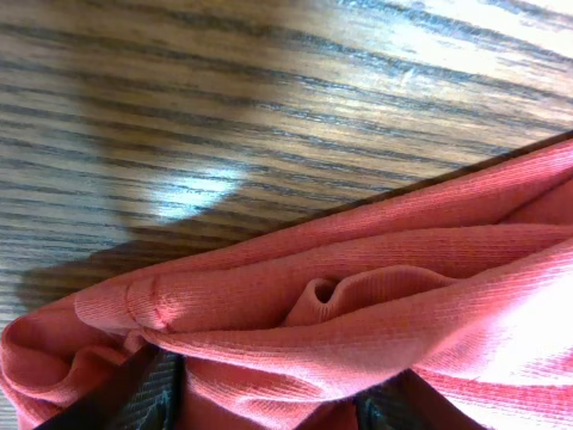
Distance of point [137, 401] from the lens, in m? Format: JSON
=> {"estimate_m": 0.065}
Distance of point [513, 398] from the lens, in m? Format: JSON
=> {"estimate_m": 0.086}
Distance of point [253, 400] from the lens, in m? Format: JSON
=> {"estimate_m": 0.080}
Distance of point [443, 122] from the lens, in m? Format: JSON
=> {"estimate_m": 0.072}
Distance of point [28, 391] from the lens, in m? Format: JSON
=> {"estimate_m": 0.082}
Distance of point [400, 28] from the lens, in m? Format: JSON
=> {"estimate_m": 0.061}
